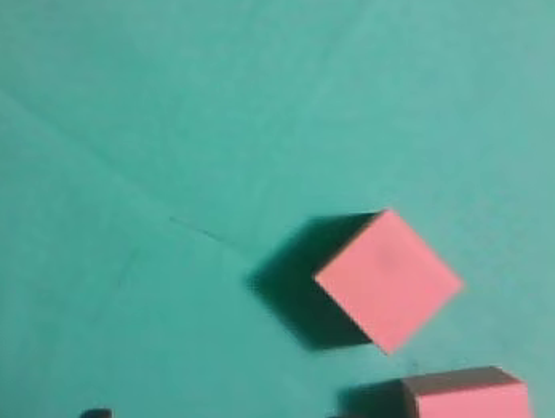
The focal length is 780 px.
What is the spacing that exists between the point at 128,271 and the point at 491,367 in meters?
0.12

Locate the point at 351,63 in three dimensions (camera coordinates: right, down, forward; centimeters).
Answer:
(2.3, -4.6, 25.1)

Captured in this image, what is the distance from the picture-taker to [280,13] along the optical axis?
0.831 feet

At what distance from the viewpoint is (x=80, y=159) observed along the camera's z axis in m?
0.25

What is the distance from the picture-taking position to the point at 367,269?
230mm

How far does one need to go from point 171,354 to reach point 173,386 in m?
0.01

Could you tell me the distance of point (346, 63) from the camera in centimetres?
25.1

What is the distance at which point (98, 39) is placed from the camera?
0.839 feet

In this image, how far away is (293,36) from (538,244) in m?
0.10

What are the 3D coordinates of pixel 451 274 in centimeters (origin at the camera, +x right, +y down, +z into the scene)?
(5.0, 1.9, 23.0)

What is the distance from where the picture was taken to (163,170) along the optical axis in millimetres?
252

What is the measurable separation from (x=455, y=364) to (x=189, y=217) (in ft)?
0.31

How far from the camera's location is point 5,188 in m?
0.25

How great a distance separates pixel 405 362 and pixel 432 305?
28 mm

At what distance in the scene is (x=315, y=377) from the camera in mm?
248

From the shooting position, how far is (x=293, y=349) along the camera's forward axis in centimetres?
24.9

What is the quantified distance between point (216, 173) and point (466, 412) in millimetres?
104

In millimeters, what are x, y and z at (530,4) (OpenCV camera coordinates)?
(77, -62, 250)
